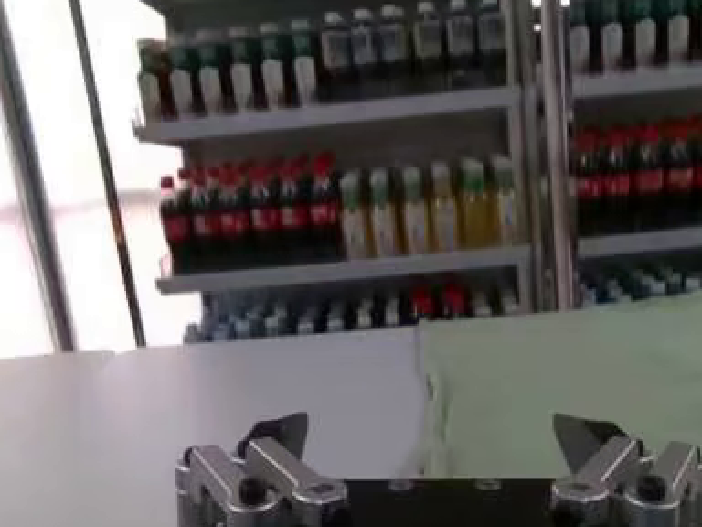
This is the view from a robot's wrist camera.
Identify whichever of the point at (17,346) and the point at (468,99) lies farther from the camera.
the point at (17,346)
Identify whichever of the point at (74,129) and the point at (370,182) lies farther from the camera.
the point at (74,129)
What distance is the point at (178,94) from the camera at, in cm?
around 140 cm
